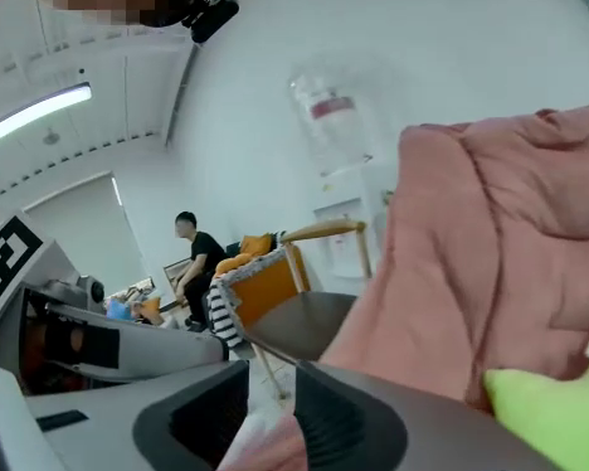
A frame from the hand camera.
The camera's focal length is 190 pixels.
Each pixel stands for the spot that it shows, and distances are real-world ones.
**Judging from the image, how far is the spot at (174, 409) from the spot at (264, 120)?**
Roughly 1.44 m.

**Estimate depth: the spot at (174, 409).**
It's about 0.04 m away.

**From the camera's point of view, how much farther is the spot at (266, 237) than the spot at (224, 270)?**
Around 0.34 m, I think.

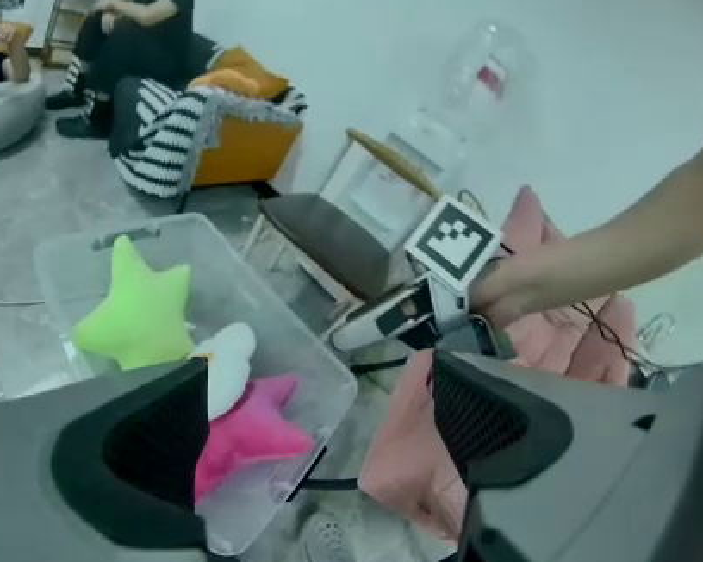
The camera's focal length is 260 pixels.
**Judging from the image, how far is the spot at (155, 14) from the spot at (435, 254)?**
Roughly 1.46 m.

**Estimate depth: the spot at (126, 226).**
It's about 0.46 m away.

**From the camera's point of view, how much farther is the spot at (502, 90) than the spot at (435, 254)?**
Around 0.53 m, I think.

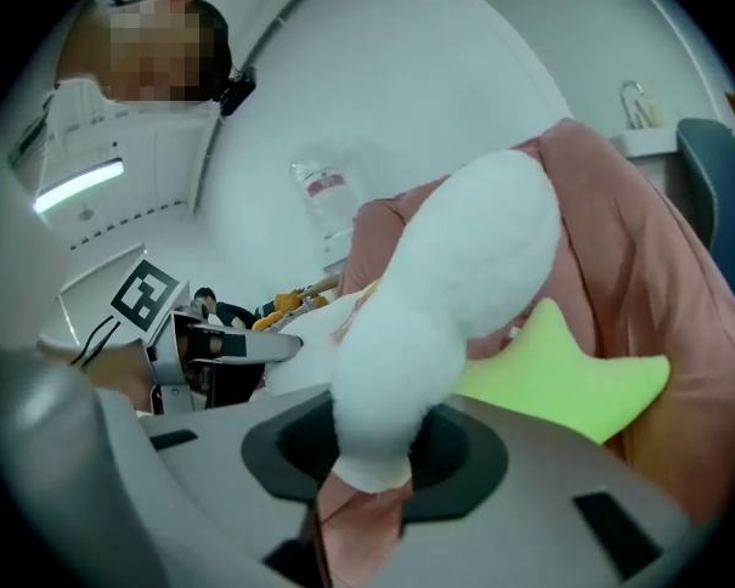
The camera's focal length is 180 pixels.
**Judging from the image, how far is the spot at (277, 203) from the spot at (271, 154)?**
Roughly 0.37 m.

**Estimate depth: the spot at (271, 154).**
It's about 1.09 m away.

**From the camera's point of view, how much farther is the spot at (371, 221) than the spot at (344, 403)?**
Around 0.39 m, I think.

